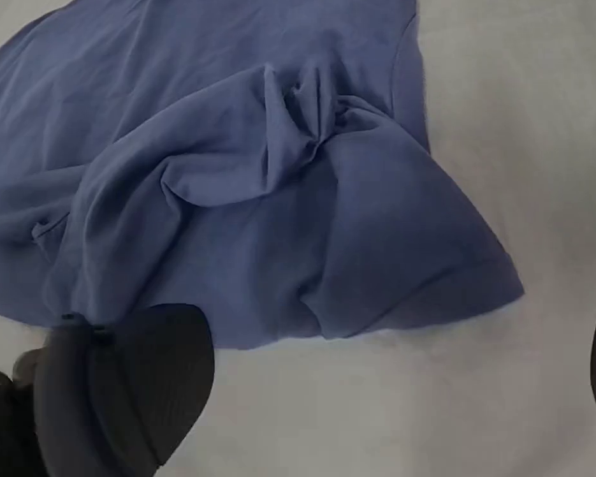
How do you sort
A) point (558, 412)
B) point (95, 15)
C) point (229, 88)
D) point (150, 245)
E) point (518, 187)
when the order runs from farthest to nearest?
point (95, 15) → point (150, 245) → point (229, 88) → point (518, 187) → point (558, 412)

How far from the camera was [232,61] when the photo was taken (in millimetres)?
214

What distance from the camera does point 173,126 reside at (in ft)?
0.586

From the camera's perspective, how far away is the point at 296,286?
0.163 metres

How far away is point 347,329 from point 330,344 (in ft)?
0.039

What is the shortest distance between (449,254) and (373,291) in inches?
1.37

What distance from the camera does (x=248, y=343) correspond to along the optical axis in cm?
17.0

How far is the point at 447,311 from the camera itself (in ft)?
0.462

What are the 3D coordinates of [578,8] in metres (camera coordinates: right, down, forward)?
(0.167, -0.134, 0.140)

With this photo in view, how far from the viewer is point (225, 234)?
0.607 feet

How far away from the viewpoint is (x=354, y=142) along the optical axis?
0.160 meters

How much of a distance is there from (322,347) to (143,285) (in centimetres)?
10.0

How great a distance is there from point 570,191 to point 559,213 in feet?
0.042

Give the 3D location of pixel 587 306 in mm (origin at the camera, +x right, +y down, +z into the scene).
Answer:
(117, 37, 120)

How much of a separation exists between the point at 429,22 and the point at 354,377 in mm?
195

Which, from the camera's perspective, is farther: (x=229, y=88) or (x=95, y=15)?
(x=95, y=15)

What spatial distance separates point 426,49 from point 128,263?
20.3cm

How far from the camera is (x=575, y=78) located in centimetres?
13.7

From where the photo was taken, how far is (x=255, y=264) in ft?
0.564

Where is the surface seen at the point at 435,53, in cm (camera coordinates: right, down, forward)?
(7.3, -10.0, 16.9)

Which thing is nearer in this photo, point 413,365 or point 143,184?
point 413,365

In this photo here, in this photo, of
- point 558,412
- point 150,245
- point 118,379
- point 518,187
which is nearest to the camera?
point 118,379

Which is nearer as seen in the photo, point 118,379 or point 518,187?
point 118,379
